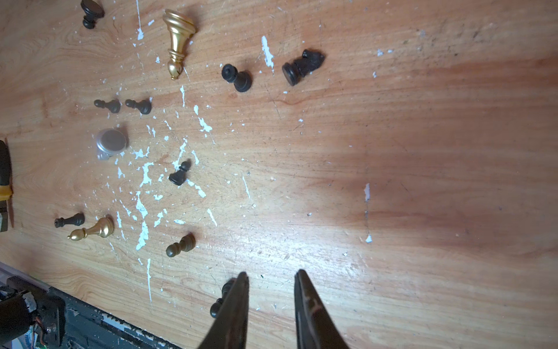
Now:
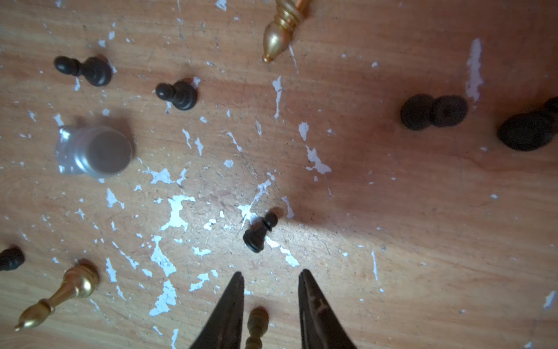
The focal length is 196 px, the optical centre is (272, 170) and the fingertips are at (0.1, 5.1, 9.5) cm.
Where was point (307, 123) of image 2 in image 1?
[197, 105]
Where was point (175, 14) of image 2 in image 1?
[141, 71]
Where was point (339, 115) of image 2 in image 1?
[210, 96]
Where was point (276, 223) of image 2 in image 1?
[190, 168]
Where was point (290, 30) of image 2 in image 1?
[179, 62]
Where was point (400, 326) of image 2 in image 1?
[273, 235]
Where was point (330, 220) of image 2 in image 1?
[217, 160]
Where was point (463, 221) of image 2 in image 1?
[288, 142]
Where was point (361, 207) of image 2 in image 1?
[230, 147]
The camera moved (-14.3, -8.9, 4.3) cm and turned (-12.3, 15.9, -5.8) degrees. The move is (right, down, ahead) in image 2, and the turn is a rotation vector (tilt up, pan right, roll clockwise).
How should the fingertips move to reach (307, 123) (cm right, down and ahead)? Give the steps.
Same point in image 1: (197, 105)
Lens distortion: small
With the camera's turn undone = (197, 105) rotated by (12.3, -15.9, 5.8) degrees = (123, 23)
Disparity in x = 123 − 307 = -184 px
Pixels from centre = 123 − 272 = -149 px
Depth = (focal length × move right − pixels from centre × move ahead) ÷ disparity = (196 × (-14.3) − (-149) × 4.3) ÷ (-184) = (-2802.8 − (-640.7)) ÷ (-184) = -2162.1 ÷ (-184) = 11.8 cm
Right of the camera ≈ 2.1 cm
Down from the camera ≈ -2.6 cm
Offset = (right, down, depth) − fingertips = (2.1, -2.6, 11.8) − (0.1, 5.1, 9.5) = (2.0, -7.7, 2.3) cm
Would closing now pinch that exact spot? no
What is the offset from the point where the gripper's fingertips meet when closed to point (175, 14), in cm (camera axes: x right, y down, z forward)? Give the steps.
Same point in image 1: (141, 71)
Lens distortion: small
With the camera's turn undone = (141, 71) rotated by (12.3, -15.9, 5.8) degrees = (21, -59)
Disparity in x = 21 − 175 = -154 px
Pixels from centre = 21 − 272 = -251 px
Depth = (focal length × move right − pixels from centre × move ahead) ÷ disparity = (196 × (-14.3) − (-251) × 4.3) ÷ (-154) = (-2802.8 − (-1079.3)) ÷ (-154) = -1723.5 ÷ (-154) = 11.2 cm
Right of the camera ≈ -5.6 cm
Down from the camera ≈ -8.3 cm
Offset = (right, down, depth) − fingertips = (-5.6, -8.3, 11.2) − (0.1, 5.1, 9.5) = (-5.7, -13.4, 1.7) cm
Would closing now pinch that exact spot? no
